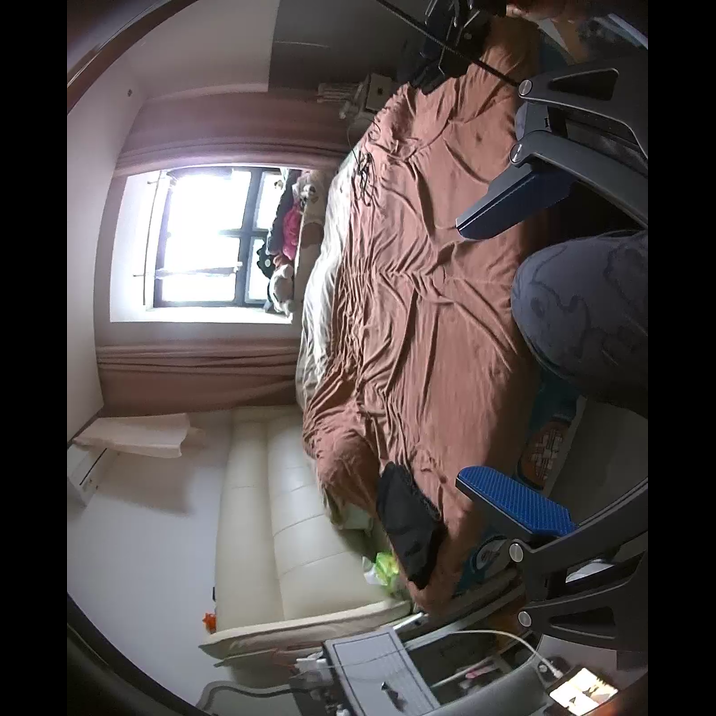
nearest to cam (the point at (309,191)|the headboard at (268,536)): the headboard at (268,536)
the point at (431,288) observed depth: 59.8 cm
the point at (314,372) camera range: 148.2 cm
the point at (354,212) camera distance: 111.5 cm
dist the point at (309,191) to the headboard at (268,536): 213.9 cm
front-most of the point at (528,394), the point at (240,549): the point at (528,394)
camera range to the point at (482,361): 44.2 cm
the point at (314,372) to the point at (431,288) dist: 102.3 cm
